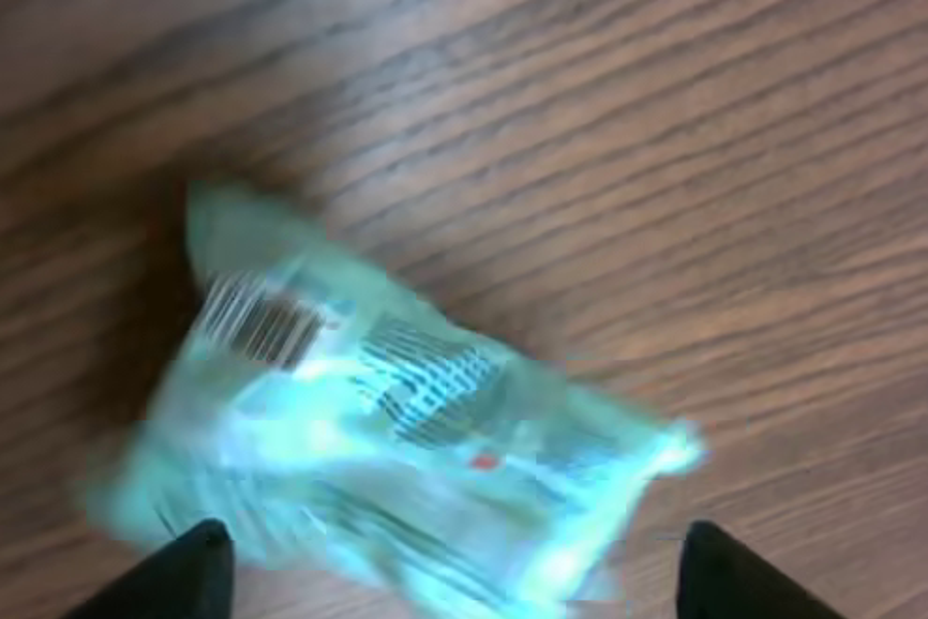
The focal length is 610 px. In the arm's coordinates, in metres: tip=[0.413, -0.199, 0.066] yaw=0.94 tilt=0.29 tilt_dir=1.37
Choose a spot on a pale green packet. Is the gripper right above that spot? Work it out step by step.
Pale green packet: pixel (402, 460)
Going straight down, the gripper lands at: (398, 441)
Error right in the picture: about 0.000 m
Error up in the picture: about -0.005 m
Picture right, in the arm's axes = (cos(yaw), sin(yaw)) = (cos(0.94), sin(0.94)) = (0.590, 0.808)
Picture up, in the arm's axes = (-sin(yaw), cos(yaw)) = (-0.808, 0.590)
Move = error right * picture right + error up * picture up = 0.000 * (0.590, 0.808) + (-0.005) * (-0.808, 0.590) = (0.004, -0.003) m
Goal = tip + move = (0.413, -0.199) + (0.004, -0.003) = (0.417, -0.202) m
Distance to move = sqrt(0.004^2 + (-0.003)^2) = 0.005 m
Lined up (within 0.02 m)? 0.005 < 0.02, so yes
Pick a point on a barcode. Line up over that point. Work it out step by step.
Barcode: pixel (255, 319)
Going straight down, the gripper lands at: (398, 441)
Error right in the picture: about -0.027 m
Error up in the picture: about 0.029 m
Picture right, in the arm's axes = (cos(yaw), sin(yaw)) = (cos(0.94), sin(0.94)) = (0.590, 0.808)
Picture up, in the arm's axes = (-sin(yaw), cos(yaw)) = (-0.808, 0.590)
Move = error right * picture right + error up * picture up = -0.027 * (0.590, 0.808) + 0.029 * (-0.808, 0.590) = (-0.039, -0.005) m
Goal = tip + move = (0.413, -0.199) + (-0.039, -0.005) = (0.374, -0.204) m
Distance to move = sqrt((-0.039)^2 + (-0.005)^2) = 0.039 m
Already lined up (within 0.02 m)? 0.039 >= 0.02, so no
